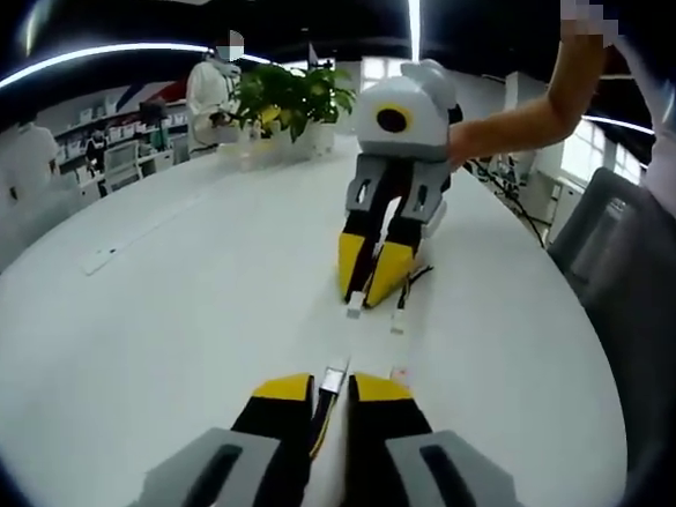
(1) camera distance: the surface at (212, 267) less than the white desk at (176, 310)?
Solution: nope
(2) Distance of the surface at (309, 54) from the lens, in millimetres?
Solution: The depth is 1496 mm.
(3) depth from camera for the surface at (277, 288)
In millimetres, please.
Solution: Roughly 193 mm.
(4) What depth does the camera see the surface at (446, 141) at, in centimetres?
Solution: Roughly 16.6 cm.
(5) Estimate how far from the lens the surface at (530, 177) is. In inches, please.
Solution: 102.8 in or so.
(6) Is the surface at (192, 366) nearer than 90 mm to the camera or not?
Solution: nope
